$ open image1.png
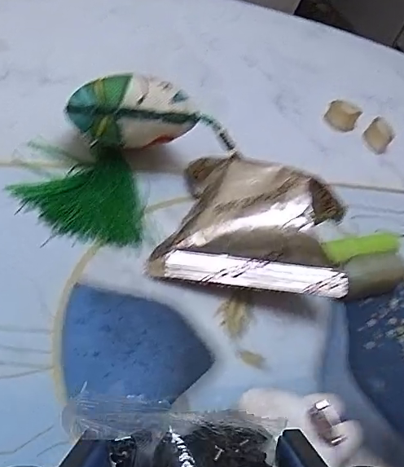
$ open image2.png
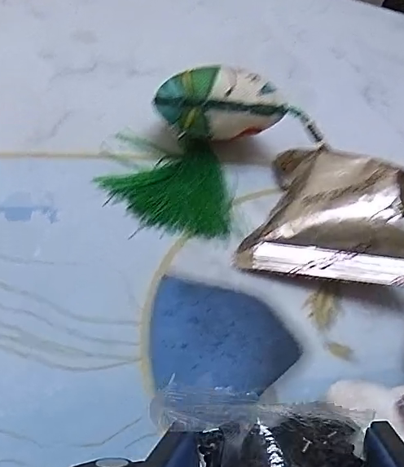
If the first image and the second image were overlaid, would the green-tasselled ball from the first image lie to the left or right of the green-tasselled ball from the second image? Left.
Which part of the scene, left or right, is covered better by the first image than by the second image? Right.
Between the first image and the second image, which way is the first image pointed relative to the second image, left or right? Right.
